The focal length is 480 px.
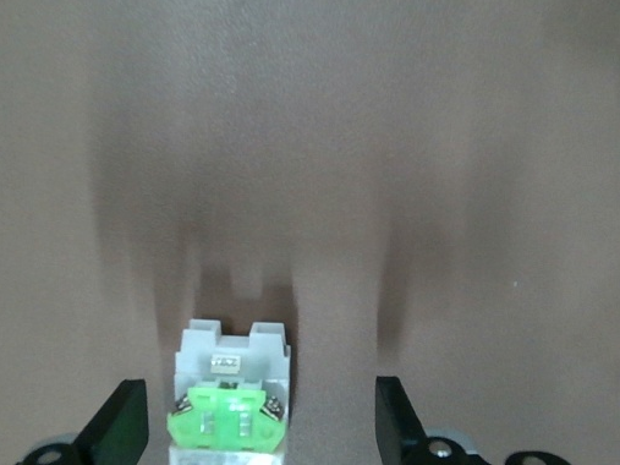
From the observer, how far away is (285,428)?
0.148 metres

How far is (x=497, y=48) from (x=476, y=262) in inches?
2.73

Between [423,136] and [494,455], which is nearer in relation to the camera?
[423,136]

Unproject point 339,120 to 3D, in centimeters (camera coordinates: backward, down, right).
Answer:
(-15.3, -3.6, 0.9)

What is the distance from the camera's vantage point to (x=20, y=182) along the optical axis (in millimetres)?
157

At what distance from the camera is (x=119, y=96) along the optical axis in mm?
152

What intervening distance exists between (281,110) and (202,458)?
112 millimetres

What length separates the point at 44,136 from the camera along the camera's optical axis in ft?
0.505

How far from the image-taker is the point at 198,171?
0.156 metres

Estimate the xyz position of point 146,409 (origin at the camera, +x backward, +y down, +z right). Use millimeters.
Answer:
(-155, 58, -54)

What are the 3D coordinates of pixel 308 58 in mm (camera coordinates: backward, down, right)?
(-150, -56, 0)

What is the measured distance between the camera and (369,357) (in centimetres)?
16.8

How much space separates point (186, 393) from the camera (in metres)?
0.148

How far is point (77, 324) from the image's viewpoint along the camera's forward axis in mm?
166

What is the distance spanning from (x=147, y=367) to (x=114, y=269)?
1.47 inches

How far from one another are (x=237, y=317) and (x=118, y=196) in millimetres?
58

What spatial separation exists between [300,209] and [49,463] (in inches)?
3.82

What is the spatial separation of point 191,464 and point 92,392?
0.050 m

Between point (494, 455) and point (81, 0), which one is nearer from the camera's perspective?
point (81, 0)

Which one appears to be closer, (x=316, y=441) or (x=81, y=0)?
(x=81, y=0)

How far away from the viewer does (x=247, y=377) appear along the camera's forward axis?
0.487 feet
